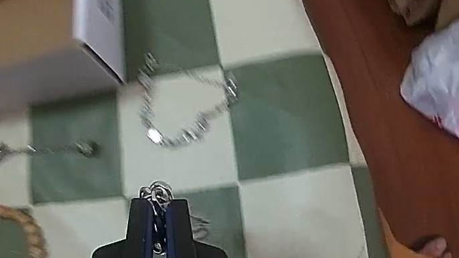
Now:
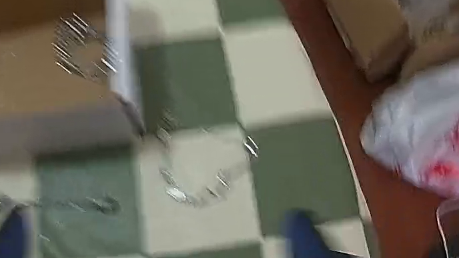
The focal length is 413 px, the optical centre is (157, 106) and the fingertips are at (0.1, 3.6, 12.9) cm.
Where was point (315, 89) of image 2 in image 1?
[304, 27]
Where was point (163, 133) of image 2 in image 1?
[144, 77]
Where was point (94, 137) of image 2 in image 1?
[75, 83]
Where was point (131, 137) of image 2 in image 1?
[112, 82]
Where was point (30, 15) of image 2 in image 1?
out of view
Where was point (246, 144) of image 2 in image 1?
[226, 86]
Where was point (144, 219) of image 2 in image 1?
[124, 161]
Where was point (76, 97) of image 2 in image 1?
[47, 44]
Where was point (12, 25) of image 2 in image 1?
out of view
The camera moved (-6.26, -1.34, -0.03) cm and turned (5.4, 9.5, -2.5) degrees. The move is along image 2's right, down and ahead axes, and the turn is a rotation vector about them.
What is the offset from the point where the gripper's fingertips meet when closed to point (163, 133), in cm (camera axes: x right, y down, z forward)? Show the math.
Match in image 1: (144, 77)
Lens distortion: small
With the camera's turn undone = (144, 77) rotated by (-5.4, -9.5, 2.5) degrees = (75, 114)
Disparity in x = 75 - 163 = -88 px
Pixels from centre = 75 - 157 = -82 px
Depth = (focal length × move right - pixels from centre × move ahead) / disparity = (413 × (-6.26) - (-82) × (-0.03)) / (-88) = (-2585.38 - 2.46) / (-88) = -2587.84 / (-88) = 29.4 cm
Right of the camera = (x - centre x) × depth / focal length = (163 - 157) × 29.4 / 413 = 0.4 cm
Down from the camera = (y - centre y) × depth / focal length = (133 - 106) × 29.4 / 413 = 1.9 cm
From the fingertips = (right, down, depth) - fingertips = (0.4, 1.9, 29.4) - (0.1, 3.6, 12.9) = (0.3, -1.7, 16.5) cm
Would closing now pinch that exact spot? no
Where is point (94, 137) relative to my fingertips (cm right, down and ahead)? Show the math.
Match in image 1: (75, 83)
Lens distortion: small
With the camera's turn undone = (75, 83) rotated by (-5.4, -9.5, 2.5) degrees = (1, 117)
Disparity in x = 1 - 94 = -93 px
Pixels from centre = 1 - 157 = -156 px
Depth = (focal length × move right - pixels from centre × move ahead) / disparity = (413 × (-6.26) - (-156) × (-0.03)) / (-93) = (-2585.38 - 4.68) / (-93) = -2590.06 / (-93) = 27.9 cm
Right of the camera = (x - centre x) × depth / focal length = (94 - 157) × 27.9 / 413 = -4.3 cm
Down from the camera = (y - centre y) × depth / focal length = (137 - 106) × 27.9 / 413 = 2.1 cm
From the fingertips = (right, down, depth) - fingertips = (-4.3, 2.1, 27.9) - (0.1, 3.6, 12.9) = (-4.4, -1.5, 15.0) cm
Would closing now pinch that exact spot? no
